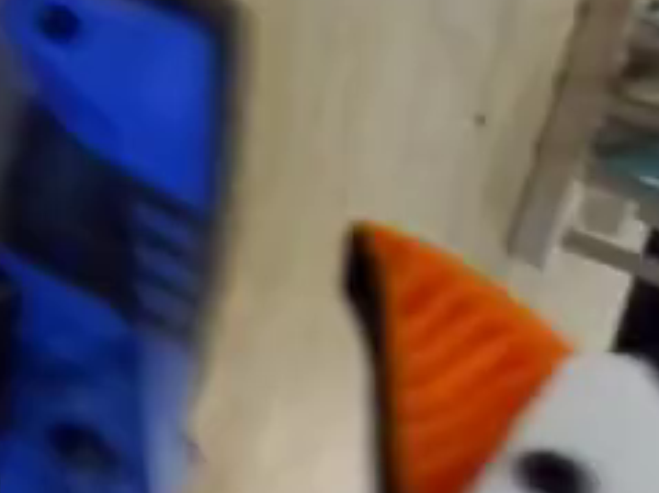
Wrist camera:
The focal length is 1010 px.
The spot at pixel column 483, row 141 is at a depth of 14.0in.
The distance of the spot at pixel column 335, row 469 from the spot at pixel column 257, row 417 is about 2.6in.
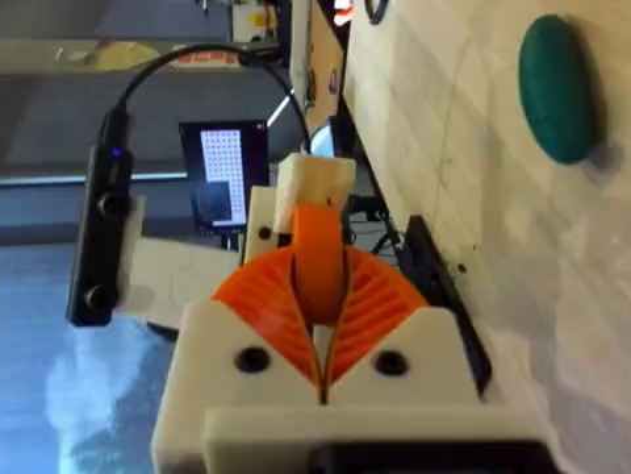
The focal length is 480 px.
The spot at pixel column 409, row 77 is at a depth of 21.6in.
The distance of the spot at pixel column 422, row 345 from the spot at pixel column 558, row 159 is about 7.1in.
